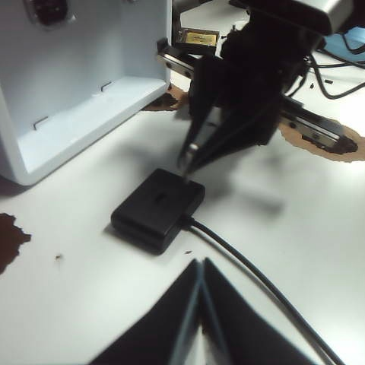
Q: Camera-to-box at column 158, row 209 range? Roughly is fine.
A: Approx. 289 millimeters
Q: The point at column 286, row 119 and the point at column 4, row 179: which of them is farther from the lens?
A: The point at column 4, row 179
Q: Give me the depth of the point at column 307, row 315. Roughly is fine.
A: Approx. 248 millimeters
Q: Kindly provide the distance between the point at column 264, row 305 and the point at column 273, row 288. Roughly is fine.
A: Approx. 15 millimeters
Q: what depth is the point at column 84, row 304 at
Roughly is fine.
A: Approx. 252 millimeters
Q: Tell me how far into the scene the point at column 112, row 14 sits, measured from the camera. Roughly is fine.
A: Approx. 389 millimeters
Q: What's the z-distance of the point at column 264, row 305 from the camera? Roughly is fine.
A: Approx. 251 millimeters
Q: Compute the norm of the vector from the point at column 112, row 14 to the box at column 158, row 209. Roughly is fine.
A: Approx. 238 millimeters
